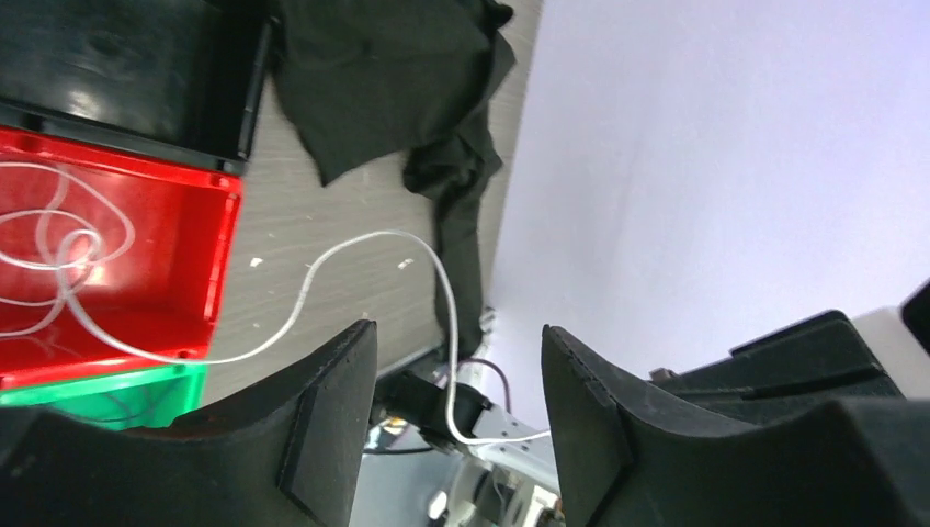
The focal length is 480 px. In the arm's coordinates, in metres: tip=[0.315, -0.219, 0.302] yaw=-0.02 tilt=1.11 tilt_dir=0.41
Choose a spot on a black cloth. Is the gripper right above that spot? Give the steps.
Black cloth: at (392, 68)
Going straight down, the gripper lands at: (34, 186)
Offset right in the picture ≈ 0.298 m
Offset up in the picture ≈ 0.038 m
Picture right, in the arm's axes = (cos(yaw), sin(yaw)) = (cos(-0.02), sin(-0.02)) = (1.000, -0.020)
Picture up, in the arm's axes = (-sin(yaw), cos(yaw)) = (0.020, 1.000)
Move = offset right × picture right + offset up × picture up = 0.298 × (1.000, -0.020) + 0.038 × (0.020, 1.000) = (0.299, 0.032) m
Goal = tip + move = (0.315, -0.219) + (0.299, 0.032) = (0.614, -0.187) m
Distance to move = √(0.299² + 0.032²) = 0.301 m
Lined up (within 0.02 m)? 0.301 ≥ 0.02, so no
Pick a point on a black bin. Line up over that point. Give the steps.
Black bin: at (131, 74)
Going straight down, the gripper lands at: (34, 186)
Offset right in the picture ≈ 0.070 m
Offset up in the picture ≈ 0.053 m
Picture right, in the arm's axes = (cos(yaw), sin(yaw)) = (cos(-0.02), sin(-0.02)) = (1.000, -0.020)
Picture up, in the arm's axes = (-sin(yaw), cos(yaw)) = (0.020, 1.000)
Move = offset right × picture right + offset up × picture up = 0.070 × (1.000, -0.020) + 0.053 × (0.020, 1.000) = (0.071, 0.052) m
Goal = tip + move = (0.315, -0.219) + (0.071, 0.052) = (0.386, -0.167) m
Distance to move = √(0.071² + 0.052²) = 0.088 m
Lined up to begin with (within 0.02 m)? 0.088 ≥ 0.02, so no
